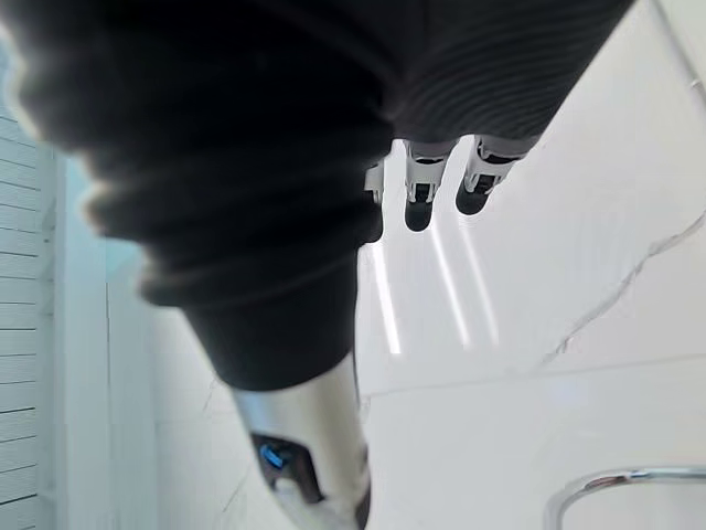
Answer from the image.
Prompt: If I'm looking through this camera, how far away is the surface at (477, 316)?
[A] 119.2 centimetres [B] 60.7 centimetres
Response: B

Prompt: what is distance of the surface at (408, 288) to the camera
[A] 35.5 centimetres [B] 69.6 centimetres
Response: B

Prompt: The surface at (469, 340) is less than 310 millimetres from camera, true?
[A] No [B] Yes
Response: A

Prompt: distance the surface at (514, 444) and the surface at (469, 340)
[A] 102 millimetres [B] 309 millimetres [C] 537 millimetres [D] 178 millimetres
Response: D

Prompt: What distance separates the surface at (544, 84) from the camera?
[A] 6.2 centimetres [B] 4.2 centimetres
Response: A

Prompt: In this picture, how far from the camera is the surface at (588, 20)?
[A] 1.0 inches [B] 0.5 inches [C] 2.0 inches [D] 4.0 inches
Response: C

